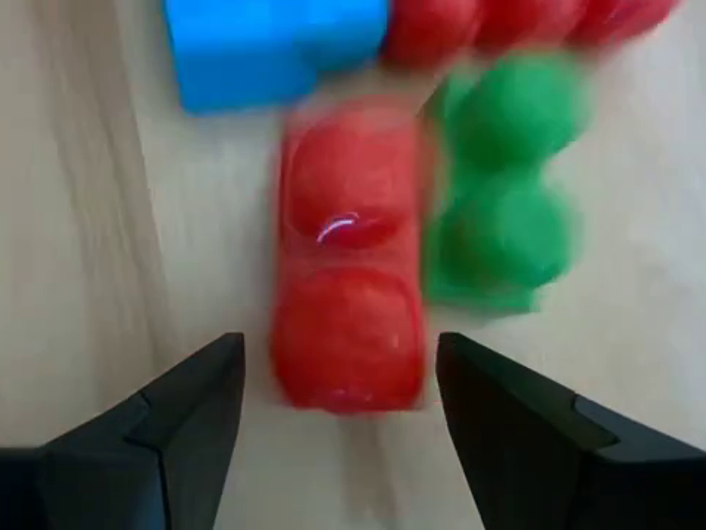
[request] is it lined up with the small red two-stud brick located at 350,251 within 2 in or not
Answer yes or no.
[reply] yes
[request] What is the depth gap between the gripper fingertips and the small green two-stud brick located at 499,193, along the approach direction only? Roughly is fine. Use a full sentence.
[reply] The forward offset of the small green two-stud brick located at 499,193 from the gripper's fingertips along the tool axis is 0.01 m.
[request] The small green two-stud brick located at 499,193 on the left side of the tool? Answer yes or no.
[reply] no
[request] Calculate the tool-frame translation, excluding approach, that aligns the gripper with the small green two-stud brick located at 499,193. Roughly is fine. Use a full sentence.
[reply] The alignment correction needed for the small green two-stud brick located at 499,193 in the tool frame is 0.03 m to the right and 0.03 m up.
